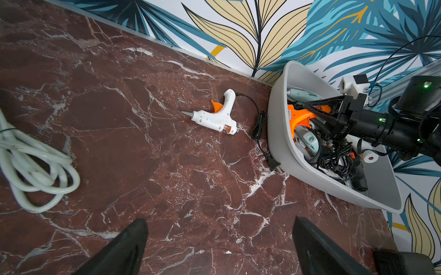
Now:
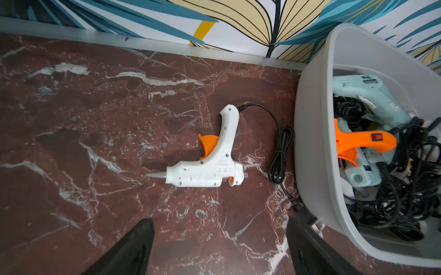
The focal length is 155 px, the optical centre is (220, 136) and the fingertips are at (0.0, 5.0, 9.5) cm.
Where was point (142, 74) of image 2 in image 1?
[181, 64]
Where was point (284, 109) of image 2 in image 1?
[261, 105]
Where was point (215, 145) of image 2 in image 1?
[220, 108]
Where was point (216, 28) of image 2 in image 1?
[224, 51]
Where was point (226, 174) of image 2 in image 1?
[226, 123]
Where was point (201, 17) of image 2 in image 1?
[217, 43]
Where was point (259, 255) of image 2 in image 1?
[243, 181]
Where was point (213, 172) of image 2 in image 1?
[219, 120]
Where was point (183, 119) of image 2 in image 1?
[202, 92]
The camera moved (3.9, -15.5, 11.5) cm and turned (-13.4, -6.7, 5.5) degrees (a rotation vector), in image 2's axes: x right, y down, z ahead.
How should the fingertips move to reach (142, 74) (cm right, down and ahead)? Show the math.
In image 1: (181, 64)
Lens distortion: small, but non-square pixels can throw off triangulation
Depth ≈ 22.0 cm
Right of the camera ≈ -11.1 cm
Down from the camera ≈ -8.3 cm
Offset = (right, down, depth) − fingertips = (-11.1, -8.3, 22.0) − (0.0, 5.0, 9.5) = (-11.1, -13.3, 12.5) cm
Would closing now pinch that exact spot? no
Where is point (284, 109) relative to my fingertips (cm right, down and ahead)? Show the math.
In image 1: (261, 105)
Lens distortion: small
With the camera's turn undone = (261, 105) rotated by (13.4, 6.7, -5.5) degrees = (280, 57)
Shift in y = 57 − 109 = -52 px
Pixels from centre = 57 − 136 = -79 px
Depth = (focal length × move down − pixels from centre × move ahead) ÷ shift = (155 × (-15.5) − (-79) × 11.5) ÷ (-52) = (-2402.5 − (-908.5)) ÷ (-52) = -1494 ÷ (-52) = 28.7 cm
Right of the camera ≈ 11.9 cm
Down from the camera ≈ -4.7 cm
Offset = (right, down, depth) − fingertips = (11.9, -4.7, 28.7) − (0.0, 5.0, 9.5) = (11.9, -9.7, 19.2) cm
Would closing now pinch that exact spot? no
